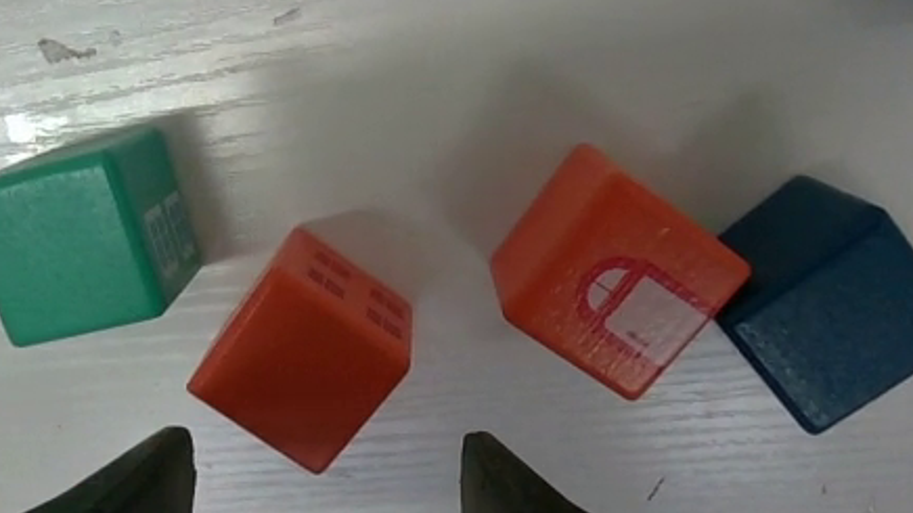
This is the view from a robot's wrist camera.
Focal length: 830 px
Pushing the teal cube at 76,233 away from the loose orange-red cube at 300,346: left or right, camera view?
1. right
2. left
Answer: 2. left
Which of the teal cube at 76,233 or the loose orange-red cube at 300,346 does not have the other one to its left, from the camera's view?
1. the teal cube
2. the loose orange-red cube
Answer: 1. the teal cube
